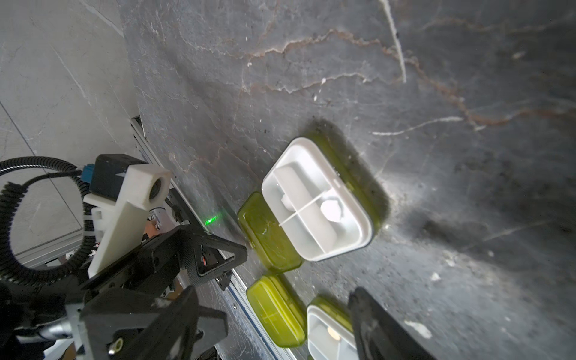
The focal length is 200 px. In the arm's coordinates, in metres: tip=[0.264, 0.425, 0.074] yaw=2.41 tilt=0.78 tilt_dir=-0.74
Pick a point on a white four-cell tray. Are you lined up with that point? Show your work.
White four-cell tray: at (317, 202)
Spot straight below the gripper: (329, 245)
Offset right in the picture: about -0.012 m
Offset up in the picture: about 0.023 m
Picture right, in the arm's axes = (cos(yaw), sin(yaw)) = (cos(2.41), sin(2.41)) = (-0.744, 0.668)
Picture up, in the arm's axes = (-sin(yaw), cos(yaw)) = (-0.668, -0.744)
Move = offset right * picture right + offset up * picture up = -0.012 * (-0.744, 0.668) + 0.023 * (-0.668, -0.744) = (-0.006, -0.025) m
New position = tip + move = (0.264, 0.425) + (-0.006, -0.025) = (0.258, 0.400) m
Length of the move = sqrt((-0.006)^2 + (-0.025)^2) = 0.026 m
Lined up (within 0.02 m)? 0.026 >= 0.02, so no
